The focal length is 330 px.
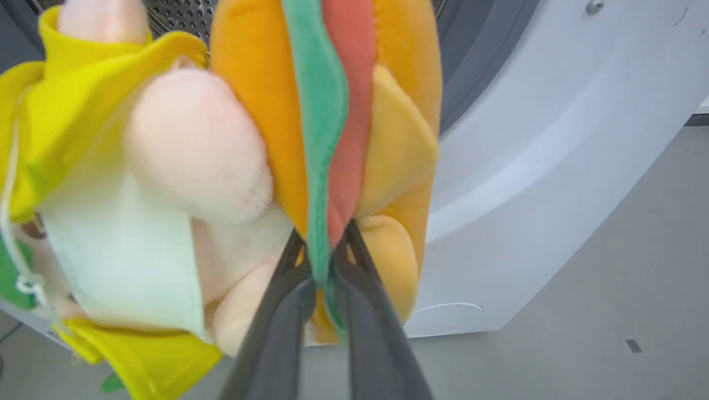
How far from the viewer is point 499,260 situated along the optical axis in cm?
33.4

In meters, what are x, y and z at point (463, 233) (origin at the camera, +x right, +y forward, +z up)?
(0.095, 0.292, -0.030)

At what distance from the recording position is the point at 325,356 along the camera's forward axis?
0.48 metres

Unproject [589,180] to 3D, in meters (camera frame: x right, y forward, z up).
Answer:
(0.182, 0.262, 0.015)

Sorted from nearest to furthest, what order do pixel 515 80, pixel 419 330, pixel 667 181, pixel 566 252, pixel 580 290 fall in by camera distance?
pixel 515 80 < pixel 566 252 < pixel 419 330 < pixel 580 290 < pixel 667 181

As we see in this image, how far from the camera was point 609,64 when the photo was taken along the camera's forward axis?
208 millimetres

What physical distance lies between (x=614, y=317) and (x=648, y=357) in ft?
0.22

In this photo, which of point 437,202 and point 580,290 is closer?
point 437,202

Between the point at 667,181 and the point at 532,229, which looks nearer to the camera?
the point at 532,229

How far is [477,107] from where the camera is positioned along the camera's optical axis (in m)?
0.23

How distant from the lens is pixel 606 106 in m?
0.22

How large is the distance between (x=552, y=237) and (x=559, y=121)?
0.13m

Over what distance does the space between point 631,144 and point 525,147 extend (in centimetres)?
7.1

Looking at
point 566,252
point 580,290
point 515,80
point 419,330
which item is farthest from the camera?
point 580,290

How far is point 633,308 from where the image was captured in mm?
560

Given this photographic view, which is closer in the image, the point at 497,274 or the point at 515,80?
the point at 515,80

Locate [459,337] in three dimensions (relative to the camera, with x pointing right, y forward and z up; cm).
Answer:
(16.2, 51.2, -21.4)

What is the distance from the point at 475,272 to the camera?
0.35 m

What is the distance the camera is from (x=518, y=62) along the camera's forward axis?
0.678 feet

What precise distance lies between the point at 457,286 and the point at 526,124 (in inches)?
7.73

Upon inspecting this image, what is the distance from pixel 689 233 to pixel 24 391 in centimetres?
122.3

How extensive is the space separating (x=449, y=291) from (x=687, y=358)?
44.8 cm

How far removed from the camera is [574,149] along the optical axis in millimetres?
236
